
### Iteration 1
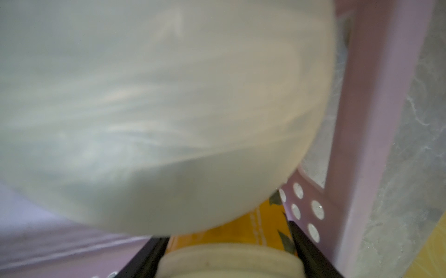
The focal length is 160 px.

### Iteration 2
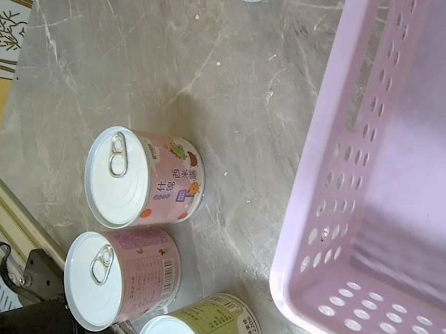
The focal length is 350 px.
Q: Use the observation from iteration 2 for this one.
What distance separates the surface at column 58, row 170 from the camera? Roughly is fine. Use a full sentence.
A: The photo places the surface at column 58, row 170 at a depth of 450 mm.

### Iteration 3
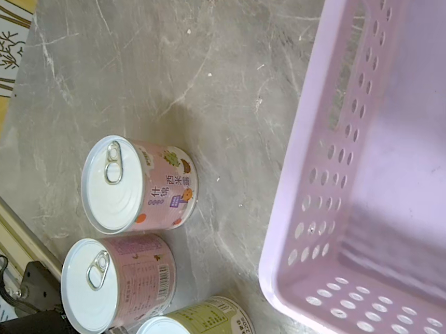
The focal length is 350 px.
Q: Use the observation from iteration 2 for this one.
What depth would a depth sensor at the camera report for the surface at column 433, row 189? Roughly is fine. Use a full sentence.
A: Looking through the camera, the surface at column 433, row 189 is about 204 mm away.
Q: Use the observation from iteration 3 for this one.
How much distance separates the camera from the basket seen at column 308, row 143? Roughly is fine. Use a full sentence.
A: The z-distance from the camera to the basket seen at column 308, row 143 is 180 mm.

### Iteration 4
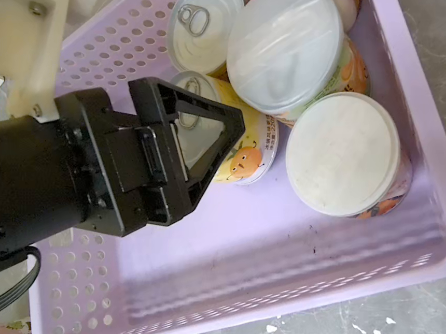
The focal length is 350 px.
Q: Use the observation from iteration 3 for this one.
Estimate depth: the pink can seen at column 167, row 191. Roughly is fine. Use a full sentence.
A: Judging by eye, the pink can seen at column 167, row 191 is 298 mm from the camera.

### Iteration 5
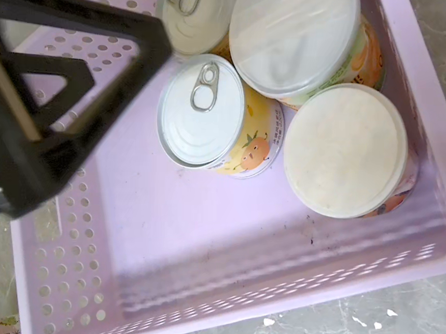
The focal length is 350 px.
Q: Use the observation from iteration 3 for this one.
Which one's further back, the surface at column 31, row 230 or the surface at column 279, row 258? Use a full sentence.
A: Comparing the surface at column 31, row 230 with the surface at column 279, row 258, the object at greater depth is the surface at column 31, row 230.
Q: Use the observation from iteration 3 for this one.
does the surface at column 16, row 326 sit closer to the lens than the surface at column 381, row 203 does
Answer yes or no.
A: No.
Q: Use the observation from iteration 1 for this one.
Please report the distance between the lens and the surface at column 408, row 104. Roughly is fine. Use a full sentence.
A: The camera's distance to the surface at column 408, row 104 comes out to 161 mm.
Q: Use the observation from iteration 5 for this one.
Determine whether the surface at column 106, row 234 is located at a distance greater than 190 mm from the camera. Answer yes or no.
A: Yes.
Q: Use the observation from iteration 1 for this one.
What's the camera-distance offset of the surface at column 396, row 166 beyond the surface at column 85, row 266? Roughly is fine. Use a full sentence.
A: The surface at column 396, row 166 is farther from the camera than the surface at column 85, row 266 by 56 mm.
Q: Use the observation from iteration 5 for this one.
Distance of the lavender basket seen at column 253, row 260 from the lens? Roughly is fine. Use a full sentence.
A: The z-distance from the camera to the lavender basket seen at column 253, row 260 is 283 mm.
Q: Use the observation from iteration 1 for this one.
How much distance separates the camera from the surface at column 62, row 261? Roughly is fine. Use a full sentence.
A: The distance between the lens and the surface at column 62, row 261 is 135 mm.
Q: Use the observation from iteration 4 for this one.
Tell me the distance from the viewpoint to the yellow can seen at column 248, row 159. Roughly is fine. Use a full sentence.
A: Seen from the camera, the yellow can seen at column 248, row 159 lies at a depth of 266 mm.
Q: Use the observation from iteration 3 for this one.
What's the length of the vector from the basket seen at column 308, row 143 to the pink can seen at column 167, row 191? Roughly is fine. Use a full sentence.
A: Going straight from the basket seen at column 308, row 143 to the pink can seen at column 167, row 191 covers 151 mm.
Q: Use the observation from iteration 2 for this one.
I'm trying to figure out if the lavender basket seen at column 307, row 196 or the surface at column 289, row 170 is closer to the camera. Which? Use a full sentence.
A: Weighing the lavender basket seen at column 307, row 196 against the surface at column 289, row 170 for camera distance, the nearer is the lavender basket seen at column 307, row 196.
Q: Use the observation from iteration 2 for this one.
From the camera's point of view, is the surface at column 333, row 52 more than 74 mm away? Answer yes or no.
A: Yes.
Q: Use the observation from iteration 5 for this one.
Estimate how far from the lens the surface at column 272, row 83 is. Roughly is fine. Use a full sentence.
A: In camera coordinates, the surface at column 272, row 83 has a depth of 197 mm.
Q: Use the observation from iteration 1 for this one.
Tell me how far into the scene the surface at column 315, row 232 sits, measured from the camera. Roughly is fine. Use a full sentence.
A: The distance between the lens and the surface at column 315, row 232 is 160 mm.
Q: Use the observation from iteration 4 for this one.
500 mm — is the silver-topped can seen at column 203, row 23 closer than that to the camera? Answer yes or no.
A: Yes.
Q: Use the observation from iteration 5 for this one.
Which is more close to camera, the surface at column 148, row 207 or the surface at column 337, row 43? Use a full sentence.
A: When the surface at column 148, row 207 and the surface at column 337, row 43 are compared by distance to the camera, the closer is the surface at column 337, row 43.
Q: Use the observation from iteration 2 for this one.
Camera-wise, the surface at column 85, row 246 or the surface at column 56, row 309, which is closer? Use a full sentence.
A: In the comparison between the surface at column 85, row 246 and the surface at column 56, row 309, the closer to the camera is the surface at column 85, row 246.
